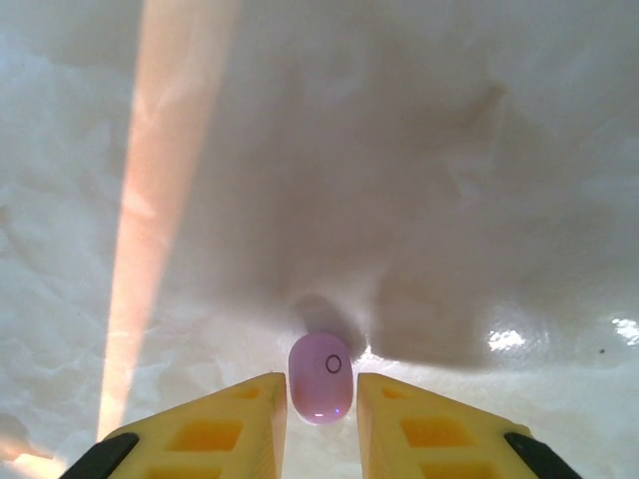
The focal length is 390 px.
Q1. Depth to the surface at (111, 93), please. [cm] Return JSON.
A1. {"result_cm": 9.4}

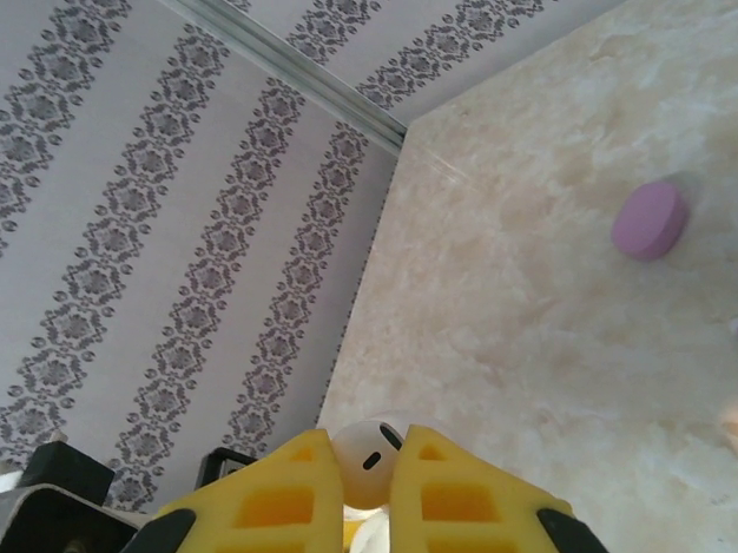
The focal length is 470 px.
Q2. Depth to the surface at (255, 118), please. [cm] Return JSON.
A2. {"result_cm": 72.6}

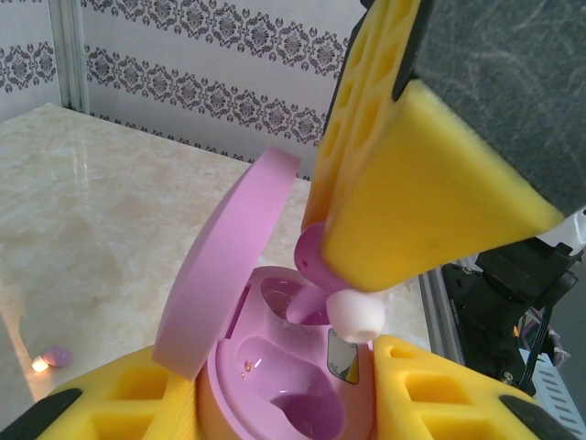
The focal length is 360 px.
Q3. Depth to the surface at (70, 167), please. [cm] Return JSON.
A3. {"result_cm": 53.3}

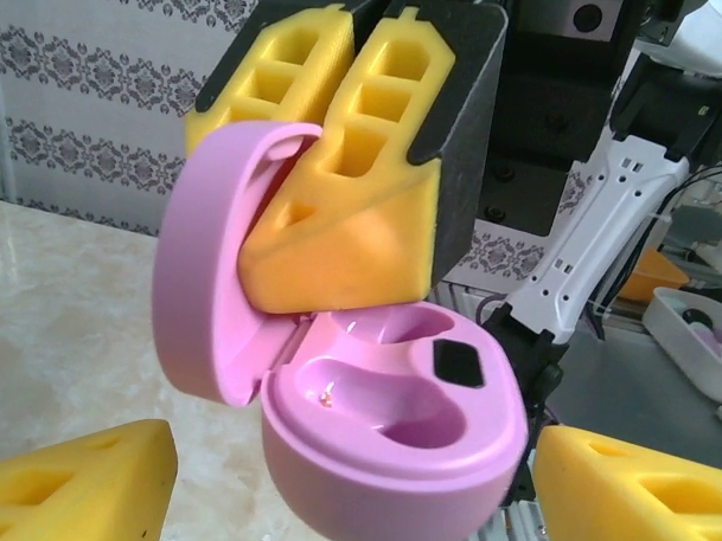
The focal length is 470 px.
Q4. Depth to the surface at (256, 360), please. [cm] Return JSON.
A4. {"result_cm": 8.2}

